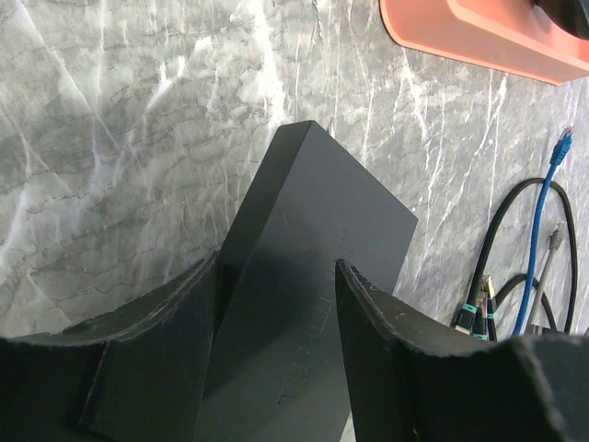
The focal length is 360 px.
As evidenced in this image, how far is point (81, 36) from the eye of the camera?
12.2 cm

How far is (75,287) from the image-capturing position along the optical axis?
127 mm

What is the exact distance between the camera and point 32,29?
4.48 inches

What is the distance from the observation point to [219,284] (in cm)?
14.3

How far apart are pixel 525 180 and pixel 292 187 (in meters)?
0.340

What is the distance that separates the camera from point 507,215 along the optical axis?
36.2cm

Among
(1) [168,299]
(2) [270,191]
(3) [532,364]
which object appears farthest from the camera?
(2) [270,191]

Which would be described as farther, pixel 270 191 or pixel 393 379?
pixel 270 191

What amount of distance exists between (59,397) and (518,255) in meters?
0.438

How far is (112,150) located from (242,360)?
9.4 cm

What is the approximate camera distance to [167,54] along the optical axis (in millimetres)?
140

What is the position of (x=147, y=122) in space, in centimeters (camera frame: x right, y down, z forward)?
(-5.6, -3.9, 13.8)

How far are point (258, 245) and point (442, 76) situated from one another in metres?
0.210

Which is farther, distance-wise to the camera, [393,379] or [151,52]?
[151,52]

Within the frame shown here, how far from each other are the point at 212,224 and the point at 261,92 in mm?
66

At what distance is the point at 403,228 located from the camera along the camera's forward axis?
0.661 feet

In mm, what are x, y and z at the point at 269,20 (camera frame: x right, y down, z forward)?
(-11, -95, 168)

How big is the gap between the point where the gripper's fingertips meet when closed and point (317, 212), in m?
0.030

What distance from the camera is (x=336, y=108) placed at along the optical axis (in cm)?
20.0

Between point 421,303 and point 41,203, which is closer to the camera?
point 41,203

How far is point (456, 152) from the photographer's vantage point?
288 mm

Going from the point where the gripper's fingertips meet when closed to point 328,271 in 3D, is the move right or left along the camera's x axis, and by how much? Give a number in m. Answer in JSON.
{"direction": "right", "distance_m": 0.022}

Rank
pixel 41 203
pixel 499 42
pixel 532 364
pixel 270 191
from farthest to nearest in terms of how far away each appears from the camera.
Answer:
1. pixel 499 42
2. pixel 270 191
3. pixel 41 203
4. pixel 532 364

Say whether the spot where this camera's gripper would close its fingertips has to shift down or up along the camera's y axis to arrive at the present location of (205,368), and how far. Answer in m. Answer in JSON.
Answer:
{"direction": "down", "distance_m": 0.032}

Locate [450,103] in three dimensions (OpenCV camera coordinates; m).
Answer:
(0.121, -0.092, 0.275)

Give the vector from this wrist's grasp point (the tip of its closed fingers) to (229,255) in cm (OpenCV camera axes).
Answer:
(-2.1, -0.4, 0.0)

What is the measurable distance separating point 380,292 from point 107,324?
7.1cm
